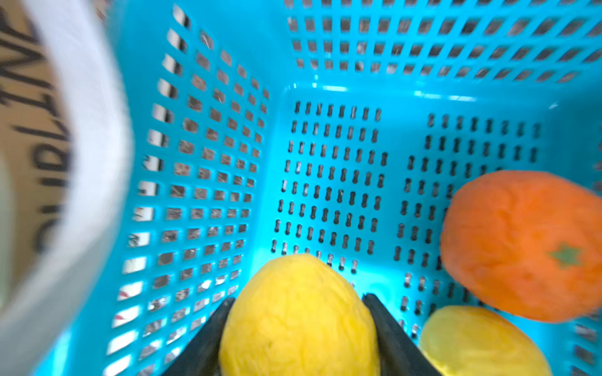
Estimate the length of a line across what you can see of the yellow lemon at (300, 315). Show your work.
True span: about 5.1 cm
Edges: (228, 315), (370, 315)
Apparent span = 370 - 228 = 142 px
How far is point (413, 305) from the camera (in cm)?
14.4
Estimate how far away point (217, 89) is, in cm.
12.2
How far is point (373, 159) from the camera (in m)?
0.155
